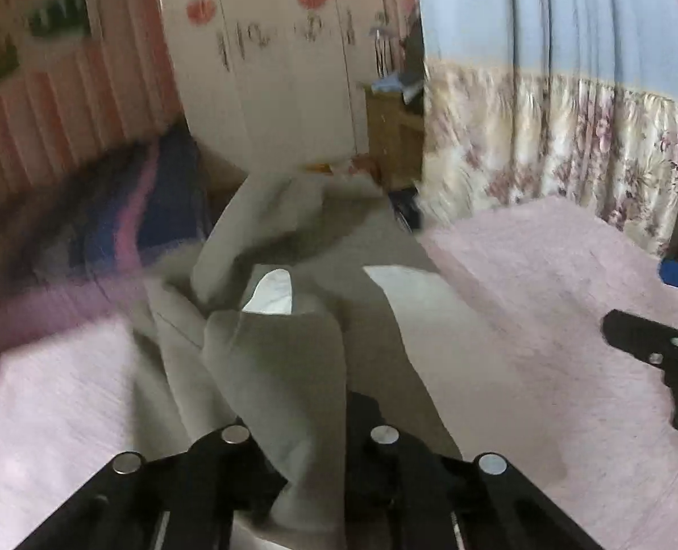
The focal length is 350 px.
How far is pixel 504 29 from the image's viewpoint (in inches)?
14.08

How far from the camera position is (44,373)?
329 millimetres

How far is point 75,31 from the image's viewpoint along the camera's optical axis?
1685mm

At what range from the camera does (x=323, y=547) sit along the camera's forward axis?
2.62 inches

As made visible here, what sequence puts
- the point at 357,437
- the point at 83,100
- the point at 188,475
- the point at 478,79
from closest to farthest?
the point at 188,475 → the point at 357,437 → the point at 478,79 → the point at 83,100

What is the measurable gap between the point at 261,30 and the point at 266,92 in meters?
0.472

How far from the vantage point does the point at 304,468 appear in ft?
0.222

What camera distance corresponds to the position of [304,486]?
65 millimetres

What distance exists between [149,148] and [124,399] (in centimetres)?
227.2

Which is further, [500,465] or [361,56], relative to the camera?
[361,56]

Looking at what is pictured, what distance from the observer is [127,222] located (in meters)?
1.118

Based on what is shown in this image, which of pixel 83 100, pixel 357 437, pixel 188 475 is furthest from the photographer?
pixel 83 100

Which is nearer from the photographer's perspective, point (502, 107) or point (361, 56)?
point (502, 107)

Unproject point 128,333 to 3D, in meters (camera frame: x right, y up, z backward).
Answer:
(-0.266, -0.074, -0.383)

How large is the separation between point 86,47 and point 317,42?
1.892 metres

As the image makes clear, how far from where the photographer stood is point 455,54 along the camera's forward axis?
0.426 metres

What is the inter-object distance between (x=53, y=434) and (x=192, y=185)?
4.081ft

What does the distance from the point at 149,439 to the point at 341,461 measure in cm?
28.7

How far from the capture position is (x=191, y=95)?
79.12 inches

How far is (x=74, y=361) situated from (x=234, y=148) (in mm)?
2273

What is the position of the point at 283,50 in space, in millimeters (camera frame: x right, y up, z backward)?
(-349, 1559, -2053)

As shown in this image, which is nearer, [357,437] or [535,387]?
[357,437]

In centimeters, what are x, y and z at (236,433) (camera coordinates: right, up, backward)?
(-2.4, -3.9, -7.7)
